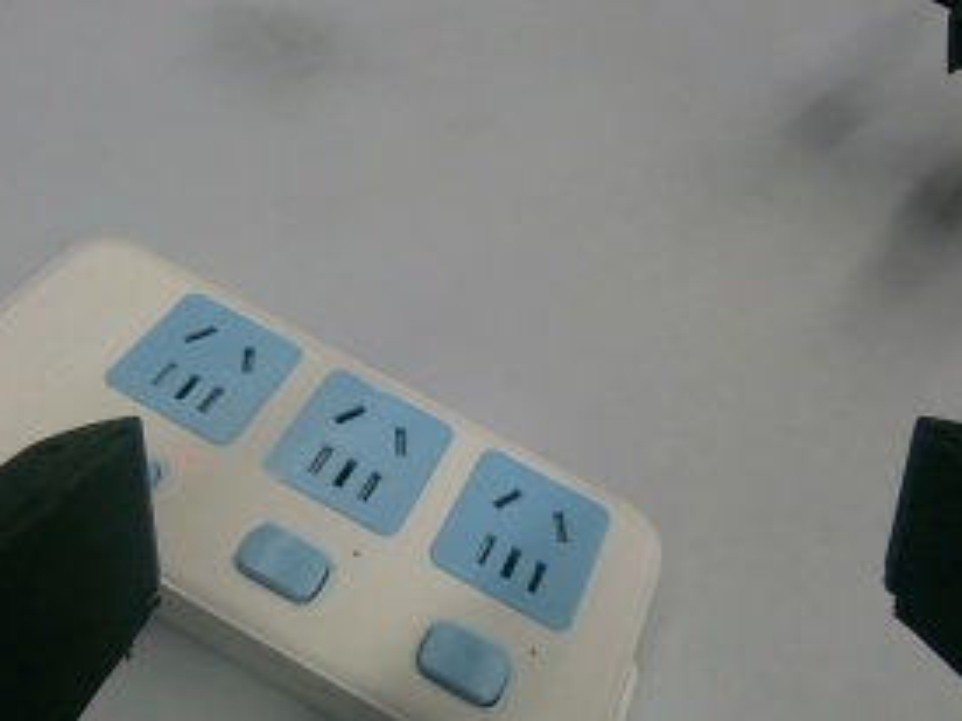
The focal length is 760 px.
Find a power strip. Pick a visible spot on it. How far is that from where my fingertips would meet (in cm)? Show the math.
Where the fingertips would meet: pixel (516, 442), depth ≈ 11.4 cm
Power strip: pixel (421, 579), depth ≈ 16.1 cm
Forward = object depth - fingertip depth = 16.1 - 11.4 = 4.7 cm
Right of the fingertips ≈ -1.6 cm
Down from the fingertips ≈ 3.2 cm
Distance = √(forward² + right² + down²) = √(4.7² + (-1.6)² + 3.2²) = 5.9 cm
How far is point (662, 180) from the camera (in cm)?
31.0
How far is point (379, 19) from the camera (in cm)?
33.5
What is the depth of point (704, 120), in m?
0.342
